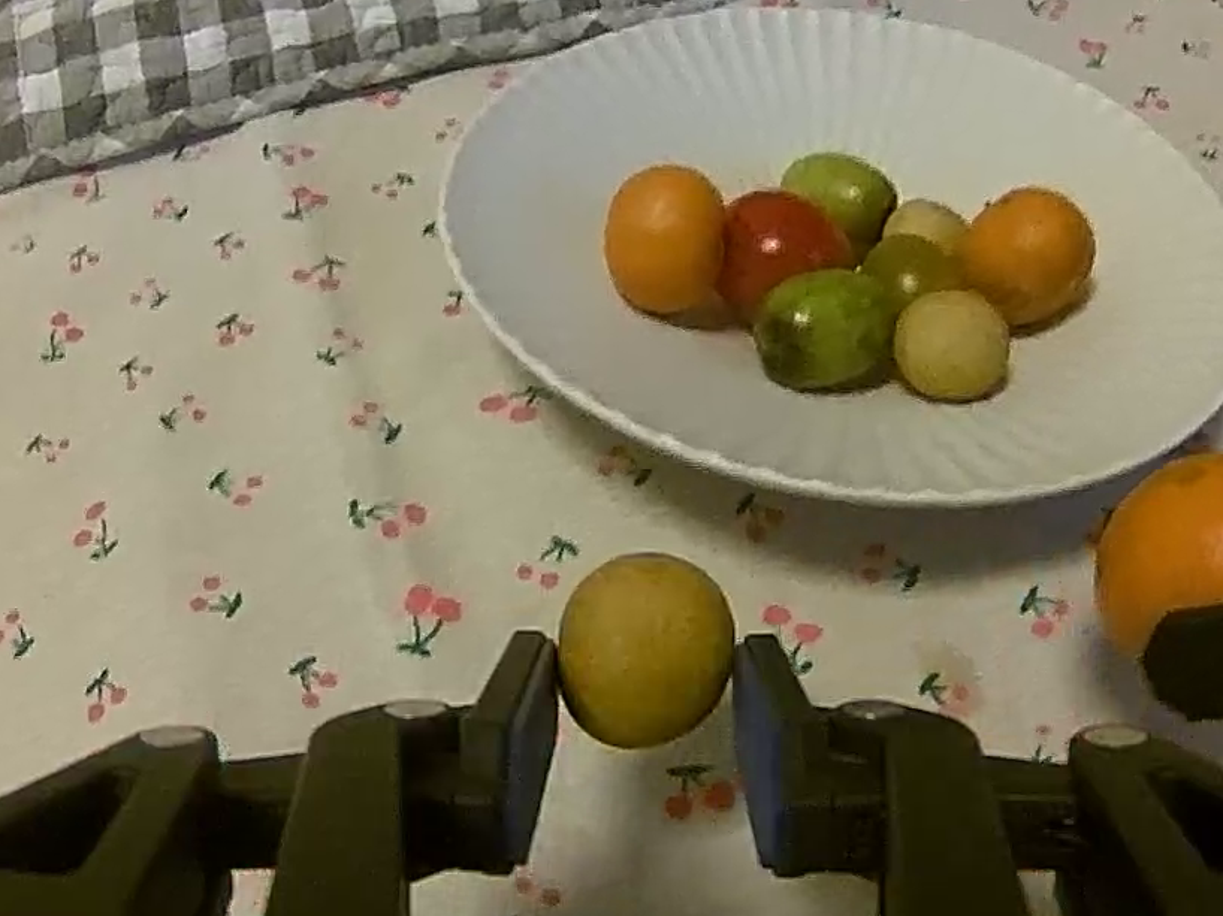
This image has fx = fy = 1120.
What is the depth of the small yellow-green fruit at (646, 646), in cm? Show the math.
Actual size ≈ 2.7 cm
Opposite edges: (646, 553), (646, 749)
Size in the image = 749 − 553 = 196 px
Distance from the camera = focal length × actual size / size in the image = 1120 × 2.7 / 196 = 15.4 cm
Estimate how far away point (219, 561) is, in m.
0.24
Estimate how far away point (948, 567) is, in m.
0.24
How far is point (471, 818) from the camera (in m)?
0.10
